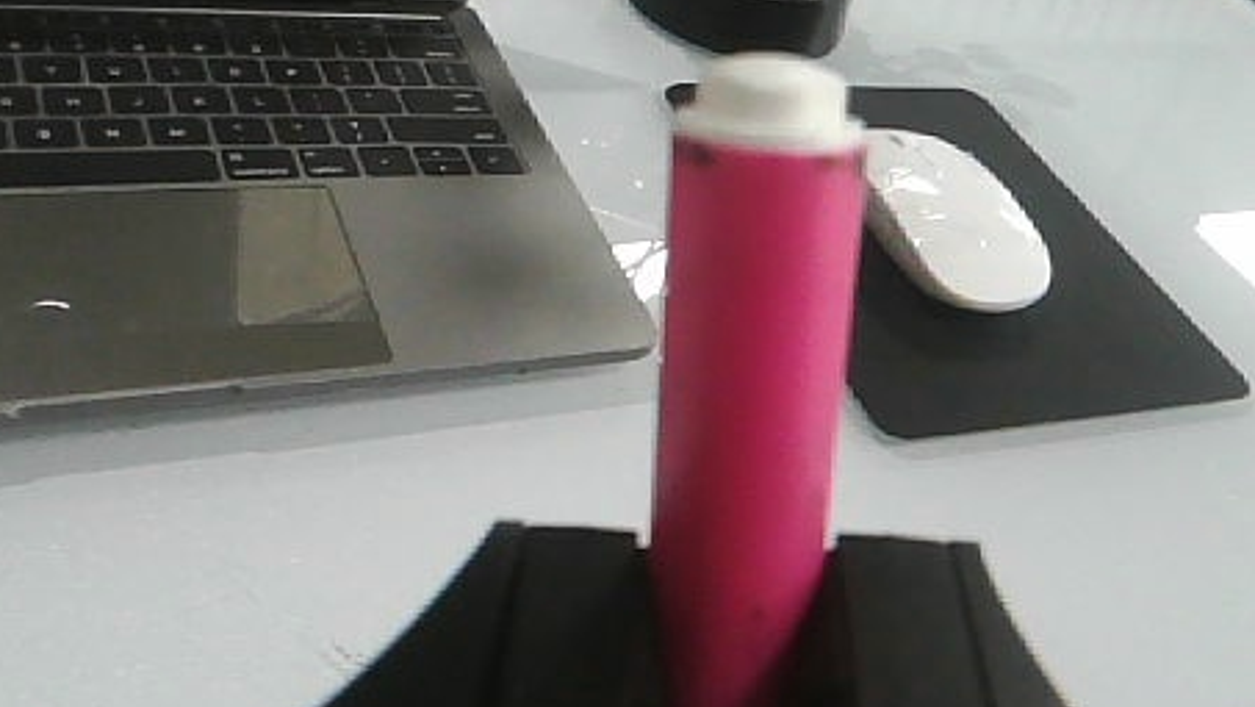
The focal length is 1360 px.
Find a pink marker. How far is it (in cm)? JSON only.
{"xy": [768, 145], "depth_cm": 9.1}
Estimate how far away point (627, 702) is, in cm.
9.1
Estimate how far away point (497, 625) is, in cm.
9.8
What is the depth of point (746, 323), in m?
0.10
